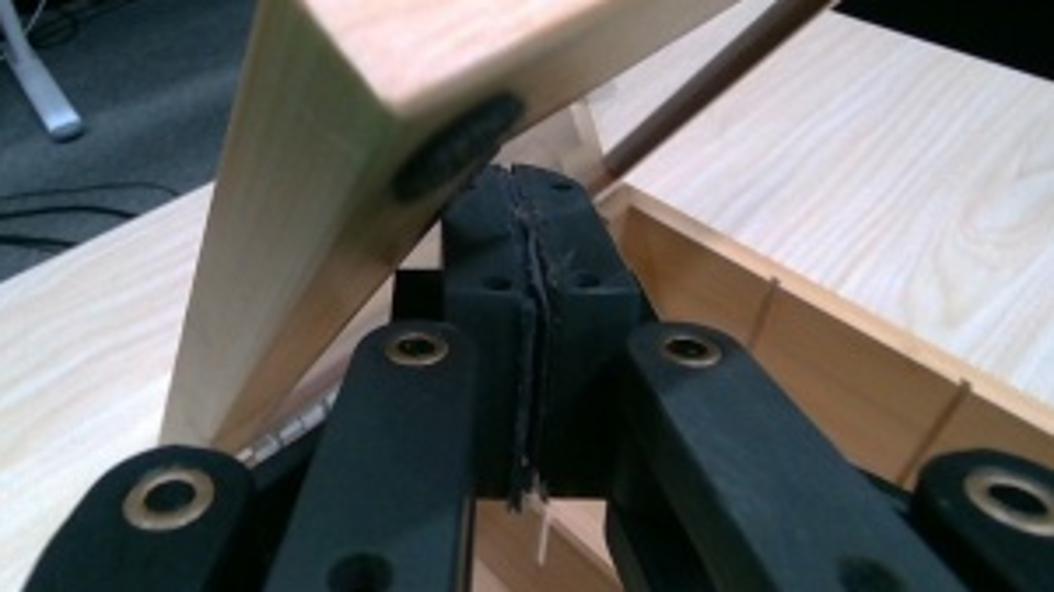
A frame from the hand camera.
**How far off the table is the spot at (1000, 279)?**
Around 0.0 centimeters

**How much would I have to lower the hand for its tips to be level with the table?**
Around 21.1 centimeters

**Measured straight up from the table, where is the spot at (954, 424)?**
Around 5.4 centimeters

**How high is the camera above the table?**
Around 28.7 centimeters

